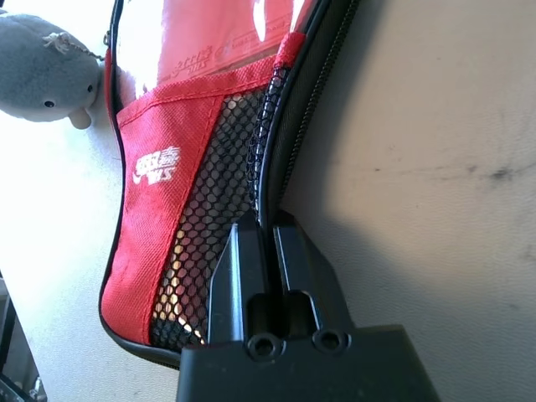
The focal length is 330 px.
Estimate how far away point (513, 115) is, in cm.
9.7
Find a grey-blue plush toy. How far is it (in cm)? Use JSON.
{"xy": [48, 71], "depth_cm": 22.7}
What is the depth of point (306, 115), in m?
0.12
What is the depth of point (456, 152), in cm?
10.5
